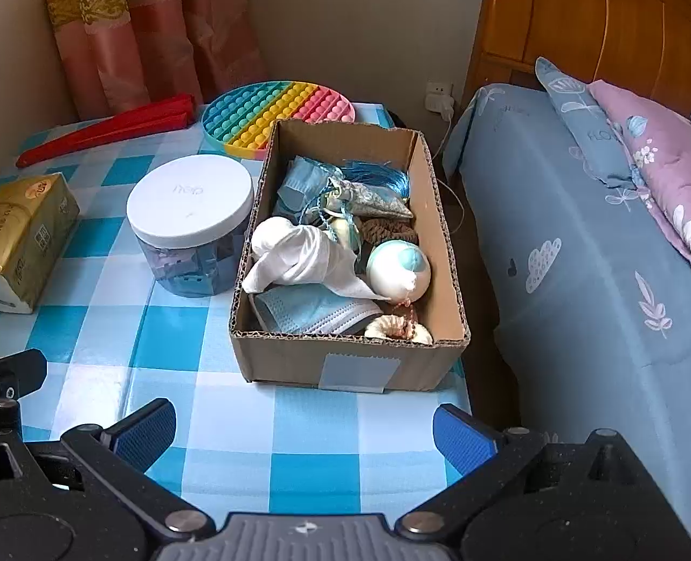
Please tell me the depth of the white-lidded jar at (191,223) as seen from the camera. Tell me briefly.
26.0 centimeters or so.

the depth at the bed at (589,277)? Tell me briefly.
Its depth is about 55.5 centimeters.

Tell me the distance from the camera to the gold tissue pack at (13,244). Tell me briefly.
Approximately 25.2 centimeters.

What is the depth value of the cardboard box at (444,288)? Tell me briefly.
I'd say 25.9 centimeters.

